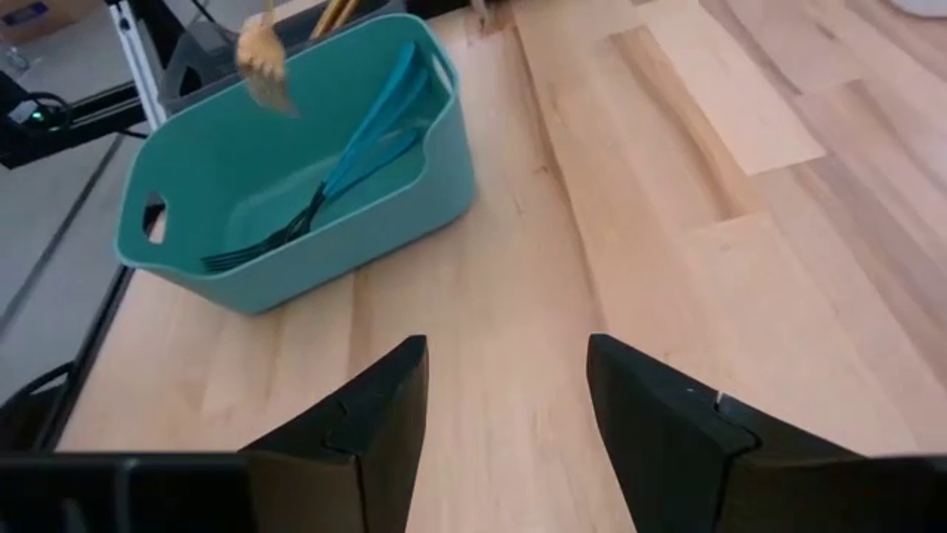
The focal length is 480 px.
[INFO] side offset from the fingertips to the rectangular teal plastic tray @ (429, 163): 3 cm to the left
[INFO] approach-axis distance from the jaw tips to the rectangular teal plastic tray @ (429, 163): 16 cm
